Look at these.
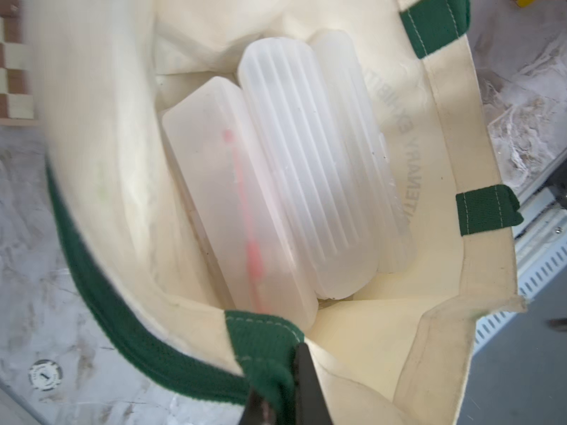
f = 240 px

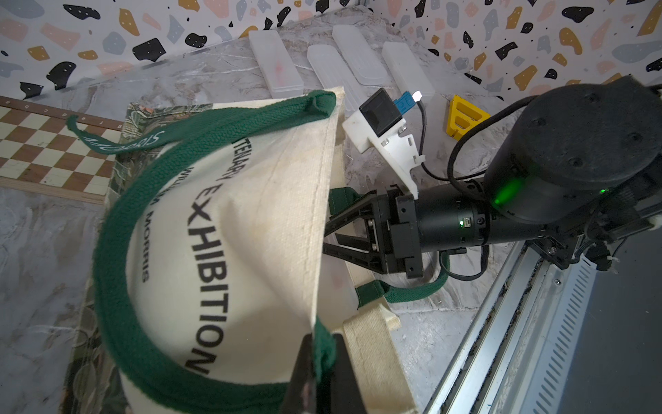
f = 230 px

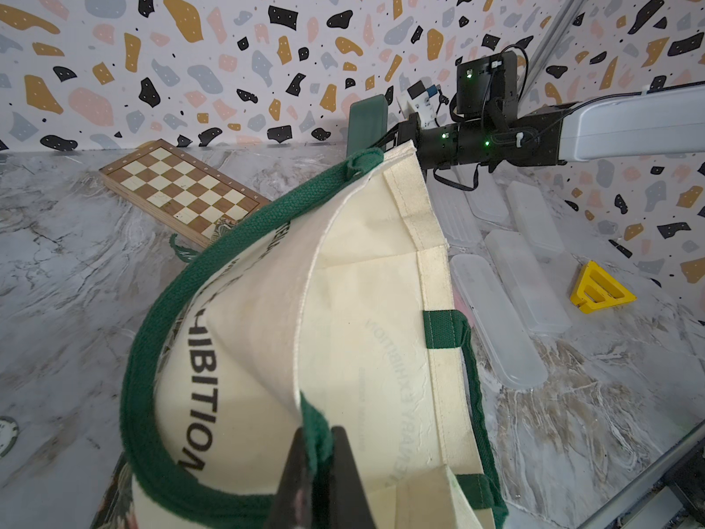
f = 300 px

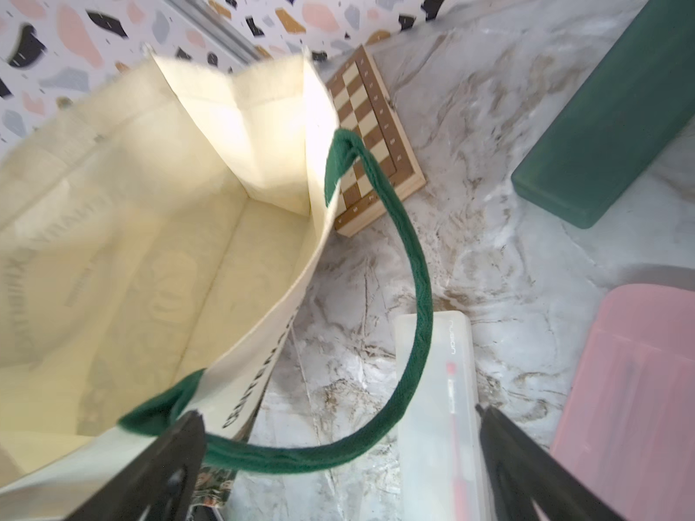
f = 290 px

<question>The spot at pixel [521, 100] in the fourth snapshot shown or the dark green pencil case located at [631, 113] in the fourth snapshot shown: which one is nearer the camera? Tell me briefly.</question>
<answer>The dark green pencil case located at [631, 113] in the fourth snapshot shown is nearer.</answer>
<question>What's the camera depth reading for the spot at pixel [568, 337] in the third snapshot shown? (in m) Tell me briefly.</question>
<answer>Roughly 0.525 metres from the viewpoint.</answer>
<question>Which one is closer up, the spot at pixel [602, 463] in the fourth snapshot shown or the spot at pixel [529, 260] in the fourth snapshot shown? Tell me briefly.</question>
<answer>The spot at pixel [602, 463] in the fourth snapshot shown, I think.</answer>
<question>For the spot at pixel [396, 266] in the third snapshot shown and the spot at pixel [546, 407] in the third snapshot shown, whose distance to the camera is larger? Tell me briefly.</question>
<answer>It would be the spot at pixel [546, 407] in the third snapshot shown.</answer>
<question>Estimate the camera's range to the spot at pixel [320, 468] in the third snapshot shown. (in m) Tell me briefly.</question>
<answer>Estimated at 0.076 metres.</answer>
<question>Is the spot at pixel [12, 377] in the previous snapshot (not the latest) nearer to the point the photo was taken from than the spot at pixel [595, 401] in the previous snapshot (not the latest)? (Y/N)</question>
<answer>Y</answer>
